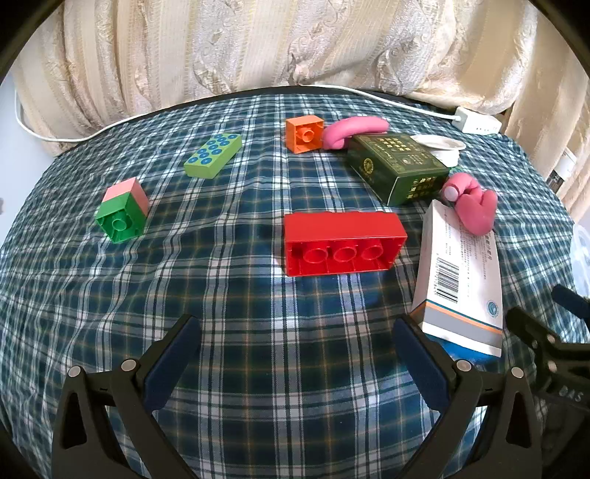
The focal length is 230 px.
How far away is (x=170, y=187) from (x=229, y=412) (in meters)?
0.183

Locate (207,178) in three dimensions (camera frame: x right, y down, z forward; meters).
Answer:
(-0.078, -0.063, 0.182)

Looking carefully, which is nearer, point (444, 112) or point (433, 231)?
point (433, 231)

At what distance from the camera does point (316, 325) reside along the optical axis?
0.112m

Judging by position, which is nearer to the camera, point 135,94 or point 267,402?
point 267,402

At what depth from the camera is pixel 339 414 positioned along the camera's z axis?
0.085 meters

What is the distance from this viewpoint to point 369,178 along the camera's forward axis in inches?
6.66

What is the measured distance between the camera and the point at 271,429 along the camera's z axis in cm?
8.1

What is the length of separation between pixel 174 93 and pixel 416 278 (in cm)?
47.6

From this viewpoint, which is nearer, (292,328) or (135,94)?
(292,328)

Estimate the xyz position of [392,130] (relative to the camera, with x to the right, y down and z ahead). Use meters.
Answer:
(0.126, -0.155, 0.249)

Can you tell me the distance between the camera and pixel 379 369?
98 mm

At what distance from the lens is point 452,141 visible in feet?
0.610

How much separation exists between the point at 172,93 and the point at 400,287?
47.4 centimetres

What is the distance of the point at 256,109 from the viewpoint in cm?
27.6

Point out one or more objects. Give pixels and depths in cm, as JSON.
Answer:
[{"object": "flat light-green brick", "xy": [213, 155], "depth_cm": 18.0}, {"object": "long white carton", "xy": [461, 280], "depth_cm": 10.4}, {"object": "dark green printed box", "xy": [398, 167], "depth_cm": 14.3}, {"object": "big red brick", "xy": [343, 241], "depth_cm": 10.8}, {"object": "blue-and-white plaid cloth", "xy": [258, 350], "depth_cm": 10.4}, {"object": "orange brick", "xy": [304, 133], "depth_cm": 19.0}]

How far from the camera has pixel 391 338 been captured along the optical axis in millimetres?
107

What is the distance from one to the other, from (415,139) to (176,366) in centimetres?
27.6
